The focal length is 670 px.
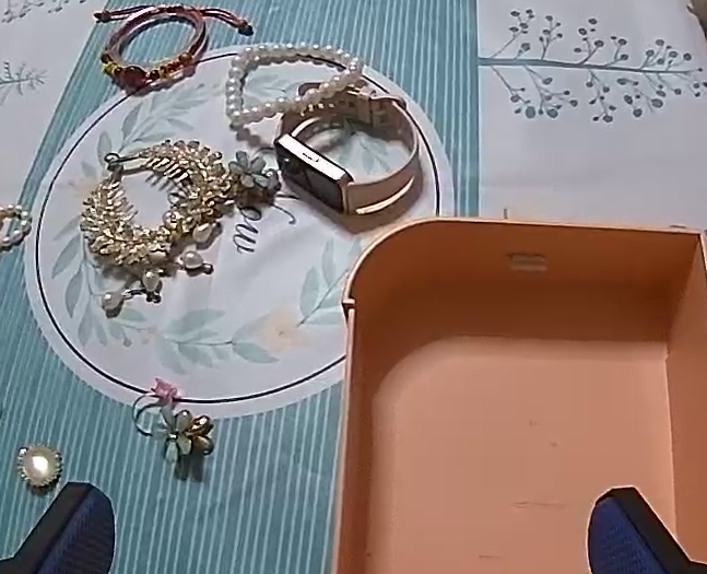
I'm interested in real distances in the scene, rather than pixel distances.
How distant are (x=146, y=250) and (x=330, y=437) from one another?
116mm

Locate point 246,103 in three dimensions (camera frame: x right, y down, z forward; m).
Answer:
(-0.055, -0.094, 0.333)

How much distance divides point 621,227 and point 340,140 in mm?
143

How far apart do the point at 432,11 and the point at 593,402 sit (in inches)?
9.14

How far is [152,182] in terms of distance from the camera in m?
0.314

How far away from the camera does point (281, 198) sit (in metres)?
0.304

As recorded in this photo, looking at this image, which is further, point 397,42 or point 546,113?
point 397,42

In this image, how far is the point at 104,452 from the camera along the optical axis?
256 mm

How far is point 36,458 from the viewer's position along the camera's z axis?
25.3 cm

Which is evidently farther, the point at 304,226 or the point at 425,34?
the point at 425,34

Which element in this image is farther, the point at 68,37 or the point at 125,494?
the point at 68,37

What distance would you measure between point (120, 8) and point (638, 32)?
314 mm

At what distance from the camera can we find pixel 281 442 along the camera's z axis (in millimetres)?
253

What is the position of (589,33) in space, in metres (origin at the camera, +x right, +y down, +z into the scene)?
(0.132, -0.143, 0.342)

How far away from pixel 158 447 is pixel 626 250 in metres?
0.198

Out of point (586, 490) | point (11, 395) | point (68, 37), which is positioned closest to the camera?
point (586, 490)

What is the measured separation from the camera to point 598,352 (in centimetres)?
25.7

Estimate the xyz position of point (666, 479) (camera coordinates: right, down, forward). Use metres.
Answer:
(0.121, 0.073, 0.232)

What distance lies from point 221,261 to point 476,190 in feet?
0.387

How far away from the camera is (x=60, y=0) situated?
39.5cm

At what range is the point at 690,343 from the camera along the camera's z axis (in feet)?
0.755

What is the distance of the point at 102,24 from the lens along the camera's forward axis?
1.238ft

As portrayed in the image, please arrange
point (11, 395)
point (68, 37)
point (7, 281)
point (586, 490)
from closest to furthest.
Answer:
point (586, 490), point (11, 395), point (7, 281), point (68, 37)
